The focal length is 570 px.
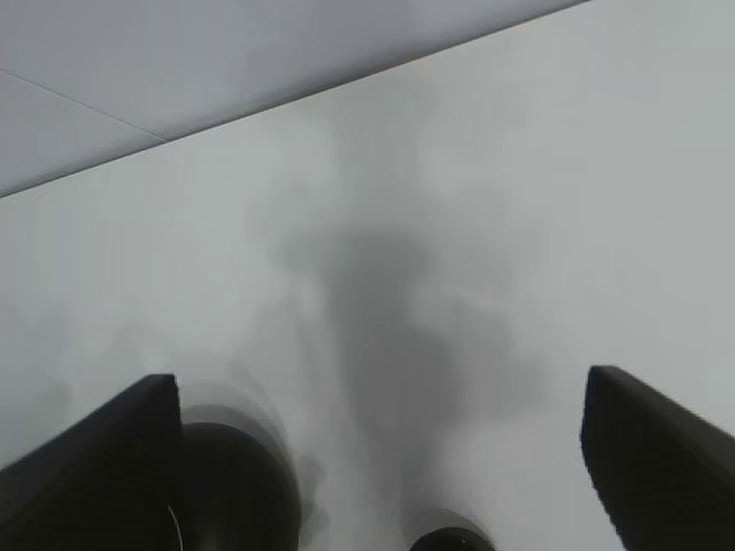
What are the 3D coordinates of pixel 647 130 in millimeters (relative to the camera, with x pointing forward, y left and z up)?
(332, -160, 72)

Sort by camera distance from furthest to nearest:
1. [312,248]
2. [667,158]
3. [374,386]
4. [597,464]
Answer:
[312,248], [374,386], [667,158], [597,464]

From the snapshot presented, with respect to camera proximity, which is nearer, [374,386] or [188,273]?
[374,386]

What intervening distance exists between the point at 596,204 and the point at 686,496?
27.1 centimetres

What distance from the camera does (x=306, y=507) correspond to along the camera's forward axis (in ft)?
1.203

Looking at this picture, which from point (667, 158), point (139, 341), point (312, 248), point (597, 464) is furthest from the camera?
point (139, 341)

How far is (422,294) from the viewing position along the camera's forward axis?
1.207 ft

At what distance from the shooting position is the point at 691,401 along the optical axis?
0.290 metres

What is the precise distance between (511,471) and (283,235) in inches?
8.82

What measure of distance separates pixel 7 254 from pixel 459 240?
46.0 cm

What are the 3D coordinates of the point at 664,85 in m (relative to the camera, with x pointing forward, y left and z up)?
(0.333, -0.170, 0.098)

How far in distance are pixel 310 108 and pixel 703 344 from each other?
308 millimetres

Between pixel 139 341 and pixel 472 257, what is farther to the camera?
pixel 139 341

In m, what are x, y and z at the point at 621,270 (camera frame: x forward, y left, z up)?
(0.319, -0.140, -0.008)

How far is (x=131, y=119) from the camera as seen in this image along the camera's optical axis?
48.7 centimetres

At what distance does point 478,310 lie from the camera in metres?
0.349

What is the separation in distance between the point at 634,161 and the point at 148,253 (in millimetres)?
374

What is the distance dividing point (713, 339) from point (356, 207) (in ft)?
0.747

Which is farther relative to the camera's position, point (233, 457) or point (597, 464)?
point (233, 457)

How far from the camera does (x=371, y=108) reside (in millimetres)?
421

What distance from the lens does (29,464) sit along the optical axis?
0.083m

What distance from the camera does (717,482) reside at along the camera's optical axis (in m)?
0.078

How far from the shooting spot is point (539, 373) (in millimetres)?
325
